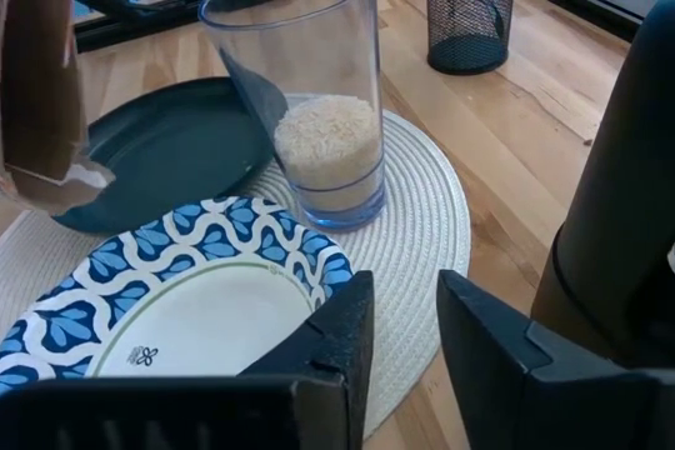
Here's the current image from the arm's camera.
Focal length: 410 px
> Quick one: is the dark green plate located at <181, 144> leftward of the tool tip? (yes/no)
yes
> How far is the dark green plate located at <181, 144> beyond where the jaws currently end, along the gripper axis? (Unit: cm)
27.4
